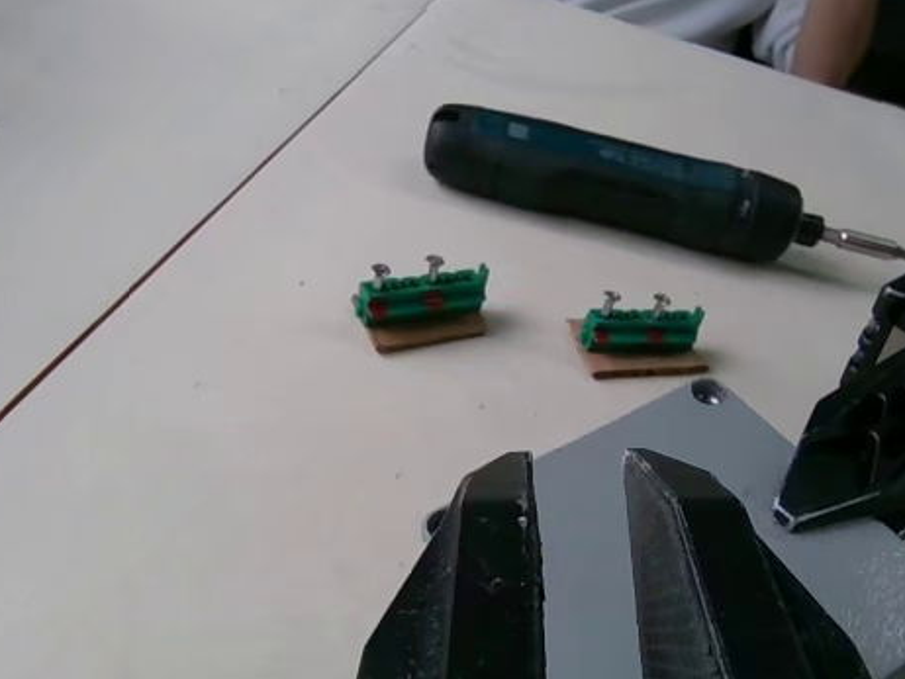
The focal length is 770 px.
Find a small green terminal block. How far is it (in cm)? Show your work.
Location: (384, 300)
Endpoints: (352, 301), (485, 278)
Apparent size = sqrt((485 - 352)^2 + (301 - 278)^2) = 135 px
Actual size ≈ 4.7 cm
Depth = focal length * actual size / apparent size = 770 * 4.7 / 135 = 26.8 cm
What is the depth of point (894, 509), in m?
0.163
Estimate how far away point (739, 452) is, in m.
0.168
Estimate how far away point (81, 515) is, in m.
0.197
